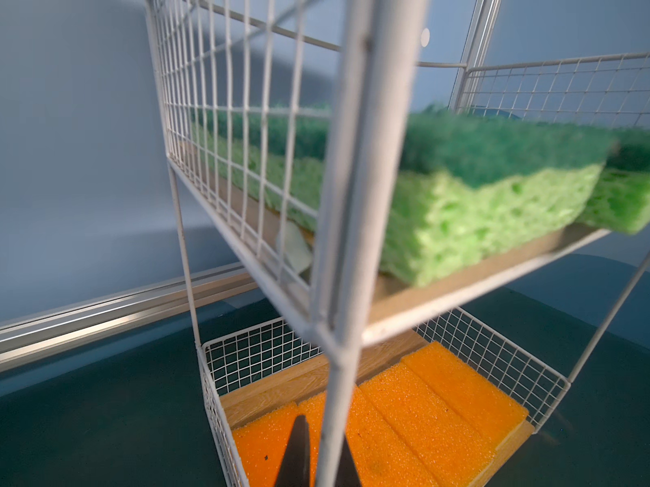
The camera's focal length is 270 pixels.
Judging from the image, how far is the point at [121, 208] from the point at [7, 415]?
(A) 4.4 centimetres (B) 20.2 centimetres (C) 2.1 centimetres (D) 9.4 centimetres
B
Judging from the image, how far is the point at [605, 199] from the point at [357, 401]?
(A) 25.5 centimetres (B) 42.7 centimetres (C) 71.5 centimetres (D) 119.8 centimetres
A
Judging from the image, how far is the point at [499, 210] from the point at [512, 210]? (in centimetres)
0.8 centimetres
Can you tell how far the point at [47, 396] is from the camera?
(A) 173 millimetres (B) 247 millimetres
B
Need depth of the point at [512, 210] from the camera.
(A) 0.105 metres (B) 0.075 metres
B
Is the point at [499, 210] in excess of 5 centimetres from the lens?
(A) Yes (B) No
A
